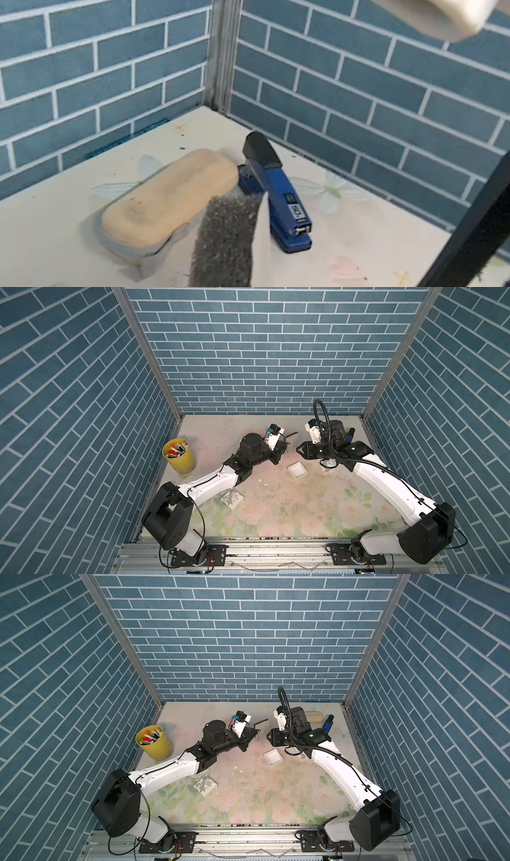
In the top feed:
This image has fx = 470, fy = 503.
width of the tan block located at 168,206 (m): 0.066
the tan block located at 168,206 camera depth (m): 0.474
